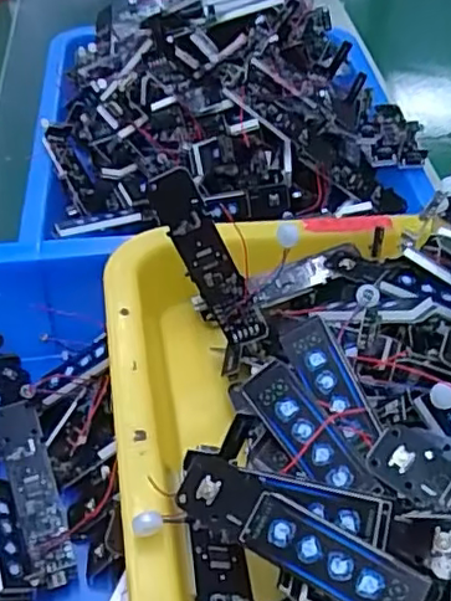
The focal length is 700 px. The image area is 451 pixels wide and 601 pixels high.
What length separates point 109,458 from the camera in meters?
0.309

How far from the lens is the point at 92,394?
0.331 metres

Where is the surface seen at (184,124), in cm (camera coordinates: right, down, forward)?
(-2.6, -10.9, 44.2)

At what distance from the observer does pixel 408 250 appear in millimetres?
298

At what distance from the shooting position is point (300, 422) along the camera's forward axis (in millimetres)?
224

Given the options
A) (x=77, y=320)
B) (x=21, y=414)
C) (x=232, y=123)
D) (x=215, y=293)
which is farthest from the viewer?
(x=232, y=123)

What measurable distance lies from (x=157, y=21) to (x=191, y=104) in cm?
6.5

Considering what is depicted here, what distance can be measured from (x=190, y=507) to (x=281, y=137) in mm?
273

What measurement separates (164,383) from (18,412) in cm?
6.9

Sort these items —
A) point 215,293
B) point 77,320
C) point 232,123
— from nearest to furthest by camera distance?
point 215,293 → point 77,320 → point 232,123

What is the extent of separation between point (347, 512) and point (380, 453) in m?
0.025

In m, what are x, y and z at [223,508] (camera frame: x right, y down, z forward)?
(-0.001, 0.062, 0.208)

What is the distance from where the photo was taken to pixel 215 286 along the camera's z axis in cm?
28.8

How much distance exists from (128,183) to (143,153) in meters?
0.030

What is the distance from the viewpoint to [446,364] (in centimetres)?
24.9

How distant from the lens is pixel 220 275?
28.5cm

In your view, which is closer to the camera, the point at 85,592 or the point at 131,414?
the point at 131,414

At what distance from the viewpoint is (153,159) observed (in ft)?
1.513

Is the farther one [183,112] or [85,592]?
[183,112]

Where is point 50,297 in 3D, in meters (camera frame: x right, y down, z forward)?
(-0.089, -0.001, 0.358)

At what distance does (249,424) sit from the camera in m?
0.239

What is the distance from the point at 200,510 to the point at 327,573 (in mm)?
43

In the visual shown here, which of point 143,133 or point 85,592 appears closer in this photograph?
point 85,592
